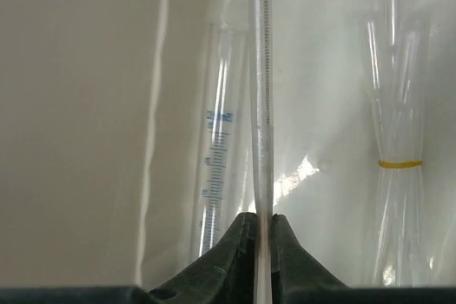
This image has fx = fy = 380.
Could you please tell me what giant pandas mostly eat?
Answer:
Giant pandas mostly eat bamboo.
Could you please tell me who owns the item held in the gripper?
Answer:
I'm sorry, but I can't tell who owns it from the photo.
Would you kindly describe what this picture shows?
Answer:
A dark gripper holds a thin, clear rod with fine scale markings above a pale surface, with a clear tube with blue graduations on the left and a banded bundle of clear tubes on the right.
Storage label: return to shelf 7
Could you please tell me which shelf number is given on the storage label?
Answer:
The storage label gives shelf 7.
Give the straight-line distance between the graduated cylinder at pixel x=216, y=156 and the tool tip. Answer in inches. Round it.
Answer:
4in
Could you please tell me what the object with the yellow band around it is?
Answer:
It appears to be a bundle of clear, thin tubes held together by the band.
